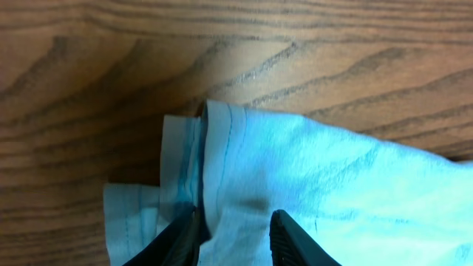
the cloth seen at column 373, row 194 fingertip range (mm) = 71
